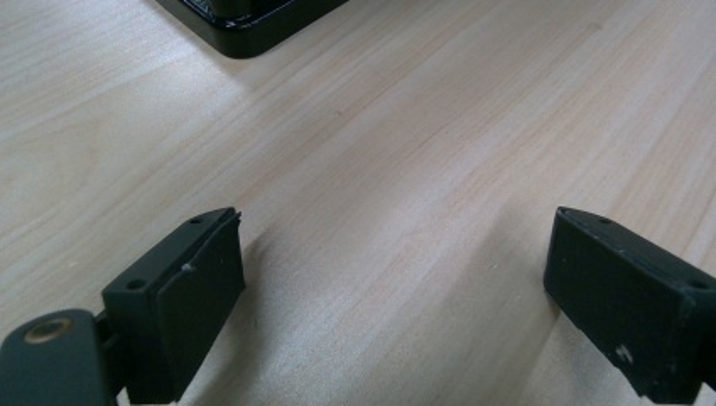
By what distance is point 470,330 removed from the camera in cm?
9.7

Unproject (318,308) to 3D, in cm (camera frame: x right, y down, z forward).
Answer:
(-1.1, 2.9, 10.0)

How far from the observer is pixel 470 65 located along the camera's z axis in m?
0.143

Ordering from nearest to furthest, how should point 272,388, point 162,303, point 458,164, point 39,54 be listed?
point 162,303 < point 272,388 < point 458,164 < point 39,54

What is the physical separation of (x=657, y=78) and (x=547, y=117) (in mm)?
51

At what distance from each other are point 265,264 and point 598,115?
4.97 inches

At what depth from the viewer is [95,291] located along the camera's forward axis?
10.1 centimetres

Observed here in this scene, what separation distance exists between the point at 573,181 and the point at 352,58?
0.091 m

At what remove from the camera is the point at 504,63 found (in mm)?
144

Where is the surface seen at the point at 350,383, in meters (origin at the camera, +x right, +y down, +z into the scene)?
(-0.002, 0.045, 0.091)

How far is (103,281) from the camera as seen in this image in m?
0.102

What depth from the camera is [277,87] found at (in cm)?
13.7

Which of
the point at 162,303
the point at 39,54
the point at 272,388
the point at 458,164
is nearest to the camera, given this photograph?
the point at 162,303

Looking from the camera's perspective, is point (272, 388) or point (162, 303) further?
point (272, 388)

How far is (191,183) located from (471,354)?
9.7cm

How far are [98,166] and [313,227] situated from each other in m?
0.075

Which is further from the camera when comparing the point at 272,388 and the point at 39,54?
the point at 39,54

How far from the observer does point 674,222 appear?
112 mm

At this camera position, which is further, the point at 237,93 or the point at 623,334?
the point at 237,93

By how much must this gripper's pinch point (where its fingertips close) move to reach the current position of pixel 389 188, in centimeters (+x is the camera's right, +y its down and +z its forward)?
(0.0, -1.2, 0.3)

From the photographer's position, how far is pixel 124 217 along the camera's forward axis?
11.2 centimetres

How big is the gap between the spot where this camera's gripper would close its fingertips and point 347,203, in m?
0.015

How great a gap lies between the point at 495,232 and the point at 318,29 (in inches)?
4.24

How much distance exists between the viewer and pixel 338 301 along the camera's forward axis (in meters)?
0.100

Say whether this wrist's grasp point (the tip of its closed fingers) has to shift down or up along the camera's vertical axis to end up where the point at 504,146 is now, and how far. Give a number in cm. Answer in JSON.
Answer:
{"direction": "up", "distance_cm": 2.7}

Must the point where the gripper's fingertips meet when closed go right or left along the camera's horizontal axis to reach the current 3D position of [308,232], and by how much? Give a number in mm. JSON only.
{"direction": "left", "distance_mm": 25}

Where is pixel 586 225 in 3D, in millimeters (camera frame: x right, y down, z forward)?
(47, 5, 75)
